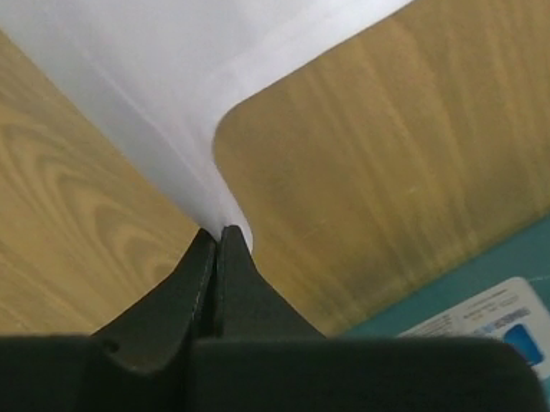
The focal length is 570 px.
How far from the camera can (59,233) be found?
0.698 ft

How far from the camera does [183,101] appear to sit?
187mm

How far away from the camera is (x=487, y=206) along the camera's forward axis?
0.883ft

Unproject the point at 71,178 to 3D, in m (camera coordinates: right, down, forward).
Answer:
(-0.072, -0.010, 0.197)

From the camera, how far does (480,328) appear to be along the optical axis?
0.256 m

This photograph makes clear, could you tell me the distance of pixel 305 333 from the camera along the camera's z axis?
0.082m

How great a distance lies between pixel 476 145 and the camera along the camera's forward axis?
240mm

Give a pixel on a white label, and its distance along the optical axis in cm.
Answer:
[490, 323], 25.5 cm

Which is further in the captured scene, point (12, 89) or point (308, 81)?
point (308, 81)

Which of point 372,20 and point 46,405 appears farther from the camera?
point 372,20

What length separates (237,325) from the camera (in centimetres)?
8.4

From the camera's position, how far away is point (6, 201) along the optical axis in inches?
7.72

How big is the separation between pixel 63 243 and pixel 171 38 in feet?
0.312

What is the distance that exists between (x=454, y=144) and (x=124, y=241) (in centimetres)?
14.0

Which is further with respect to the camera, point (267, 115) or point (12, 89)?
point (267, 115)

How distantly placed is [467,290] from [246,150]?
0.134 meters

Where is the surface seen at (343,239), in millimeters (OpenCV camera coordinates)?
(30, 14, 259)

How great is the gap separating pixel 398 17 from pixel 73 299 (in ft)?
0.562
